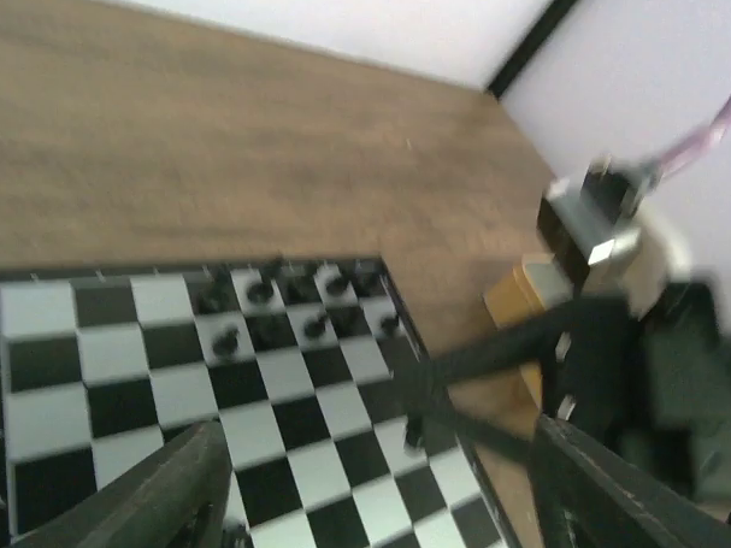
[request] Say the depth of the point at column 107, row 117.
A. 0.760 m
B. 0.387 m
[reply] B. 0.387 m
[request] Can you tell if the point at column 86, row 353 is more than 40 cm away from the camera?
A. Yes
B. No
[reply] B. No
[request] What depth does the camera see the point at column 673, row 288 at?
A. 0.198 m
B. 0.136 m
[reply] B. 0.136 m
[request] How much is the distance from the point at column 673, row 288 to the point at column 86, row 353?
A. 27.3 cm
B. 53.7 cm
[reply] A. 27.3 cm
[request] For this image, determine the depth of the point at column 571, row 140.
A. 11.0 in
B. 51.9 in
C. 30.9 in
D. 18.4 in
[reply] C. 30.9 in
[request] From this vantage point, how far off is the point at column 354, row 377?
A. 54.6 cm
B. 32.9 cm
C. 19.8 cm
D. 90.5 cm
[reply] B. 32.9 cm
